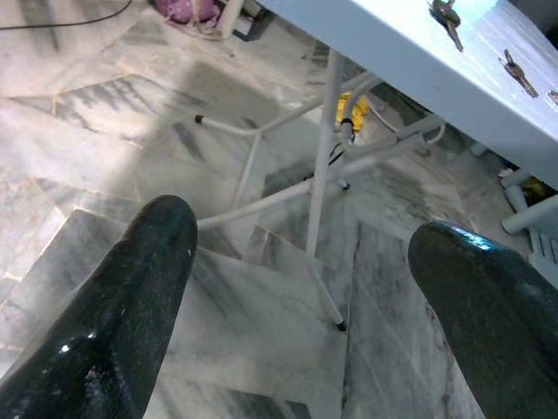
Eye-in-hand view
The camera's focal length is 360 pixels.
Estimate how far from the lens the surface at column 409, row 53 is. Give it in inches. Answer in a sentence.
The surface at column 409, row 53 has a depth from the camera of 11.6 inches.
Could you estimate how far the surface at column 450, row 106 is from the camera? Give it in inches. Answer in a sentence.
Looking through the camera, the surface at column 450, row 106 is about 12.6 inches away.
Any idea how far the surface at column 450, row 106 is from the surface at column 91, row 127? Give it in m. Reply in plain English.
Straight-line distance, the surface at column 450, row 106 to the surface at column 91, row 127: 0.913 meters.
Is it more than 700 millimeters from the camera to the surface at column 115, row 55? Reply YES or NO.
YES
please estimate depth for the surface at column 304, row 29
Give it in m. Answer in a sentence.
The distance between the lens and the surface at column 304, row 29 is 0.291 meters.
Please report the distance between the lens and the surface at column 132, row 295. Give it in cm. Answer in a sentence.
The distance between the lens and the surface at column 132, row 295 is 6.2 centimeters.
